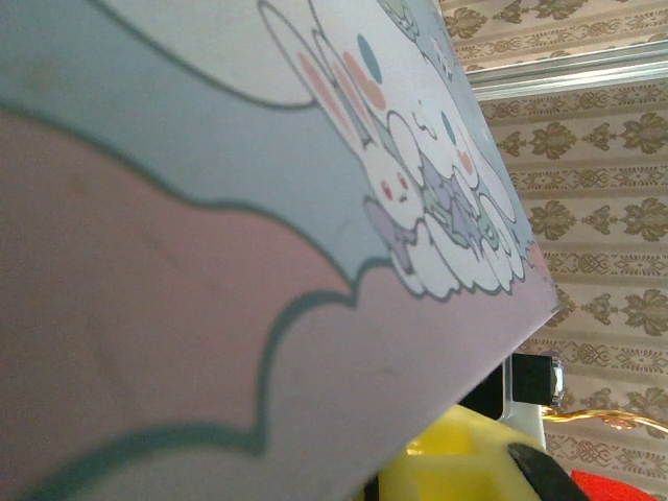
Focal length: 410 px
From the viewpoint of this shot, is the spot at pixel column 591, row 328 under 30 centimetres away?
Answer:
no
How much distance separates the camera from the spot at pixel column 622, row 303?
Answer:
60.7 centimetres
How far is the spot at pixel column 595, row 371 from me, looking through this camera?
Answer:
60.4 centimetres
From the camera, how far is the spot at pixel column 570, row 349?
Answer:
62.2 centimetres
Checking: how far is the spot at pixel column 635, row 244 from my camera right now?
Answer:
61.4 centimetres
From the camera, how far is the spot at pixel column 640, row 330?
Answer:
59.1 centimetres
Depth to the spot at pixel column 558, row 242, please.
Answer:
65.9 centimetres
